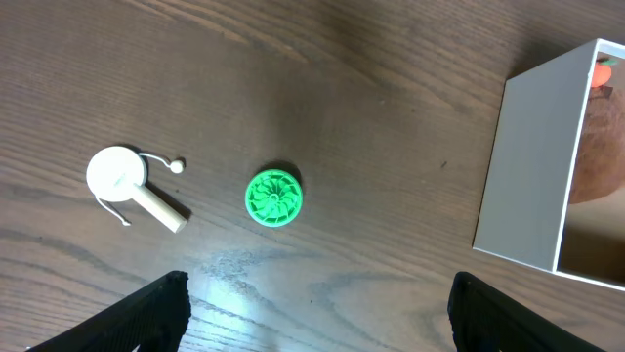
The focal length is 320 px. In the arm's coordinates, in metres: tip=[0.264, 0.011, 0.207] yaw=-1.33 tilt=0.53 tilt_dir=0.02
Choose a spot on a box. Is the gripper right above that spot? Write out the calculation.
Box: at (532, 167)
Going straight down, the gripper lands at: (285, 226)
Offset right in the image ≈ 0.214 m
Offset up in the image ≈ 0.054 m
Image right, in the arm's axes = (cos(yaw), sin(yaw)) = (cos(-1.33), sin(-1.33)) = (0.238, -0.971)
Image up, in the arm's axes = (-sin(yaw), cos(yaw)) = (0.971, 0.238)
Move = offset right × image right + offset up × image up = 0.214 × (0.238, -0.971) + 0.054 × (0.971, 0.238) = (0.103, -0.195) m
New position = tip + move = (0.264, 0.011) + (0.103, -0.195) = (0.367, -0.184) m
Length of the move = √(0.103² + (-0.195)²) = 0.221 m
Lined up (within 0.02 m)? 0.221 ≥ 0.02, so no
